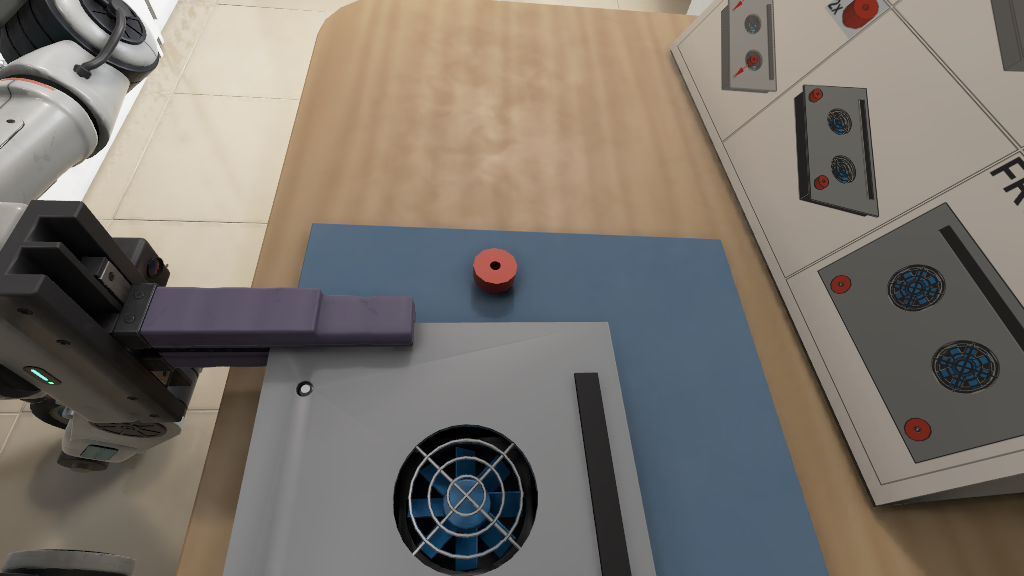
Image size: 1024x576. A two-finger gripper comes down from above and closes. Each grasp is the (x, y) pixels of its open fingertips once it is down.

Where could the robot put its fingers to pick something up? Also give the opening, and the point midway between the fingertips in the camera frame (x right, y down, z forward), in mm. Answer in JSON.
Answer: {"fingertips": [[455, 272], [530, 281]], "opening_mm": 47, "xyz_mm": [-12, -7, 332]}

